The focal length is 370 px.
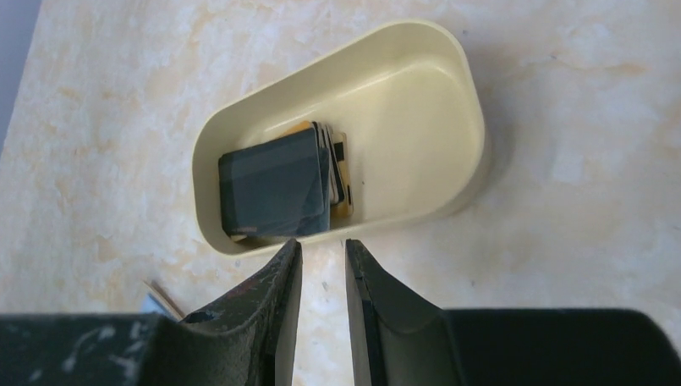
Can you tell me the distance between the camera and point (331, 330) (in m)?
0.236

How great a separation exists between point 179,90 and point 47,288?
0.299 meters

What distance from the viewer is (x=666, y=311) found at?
15.9 centimetres

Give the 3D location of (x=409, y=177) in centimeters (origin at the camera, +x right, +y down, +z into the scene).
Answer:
(4.1, -0.9, 22.0)

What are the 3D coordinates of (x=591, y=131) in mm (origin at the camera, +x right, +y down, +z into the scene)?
(122, -30, 178)

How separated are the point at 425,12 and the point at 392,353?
0.224 meters

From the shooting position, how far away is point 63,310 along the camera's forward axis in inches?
15.73

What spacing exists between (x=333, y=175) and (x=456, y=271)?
0.301 feet

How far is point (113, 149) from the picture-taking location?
1.248 feet

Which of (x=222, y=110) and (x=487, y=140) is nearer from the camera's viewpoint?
(x=487, y=140)

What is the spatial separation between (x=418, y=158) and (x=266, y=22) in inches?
6.82

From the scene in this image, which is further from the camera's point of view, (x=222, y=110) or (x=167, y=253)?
(x=167, y=253)

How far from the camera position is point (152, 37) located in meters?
0.366

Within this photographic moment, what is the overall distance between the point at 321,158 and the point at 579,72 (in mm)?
143

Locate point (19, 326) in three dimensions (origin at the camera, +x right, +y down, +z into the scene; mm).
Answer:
(-29, 12, 33)

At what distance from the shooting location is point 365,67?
0.223m

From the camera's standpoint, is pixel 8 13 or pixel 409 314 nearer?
pixel 409 314

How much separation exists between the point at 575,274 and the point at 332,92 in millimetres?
173

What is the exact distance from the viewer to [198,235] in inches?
12.00

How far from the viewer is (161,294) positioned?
321 mm

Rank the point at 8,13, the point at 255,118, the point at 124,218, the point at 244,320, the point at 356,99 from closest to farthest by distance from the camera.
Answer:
the point at 244,320 → the point at 356,99 → the point at 255,118 → the point at 124,218 → the point at 8,13

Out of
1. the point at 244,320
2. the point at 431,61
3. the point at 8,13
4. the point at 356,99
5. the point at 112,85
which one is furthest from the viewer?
the point at 8,13

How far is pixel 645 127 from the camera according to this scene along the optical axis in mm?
168
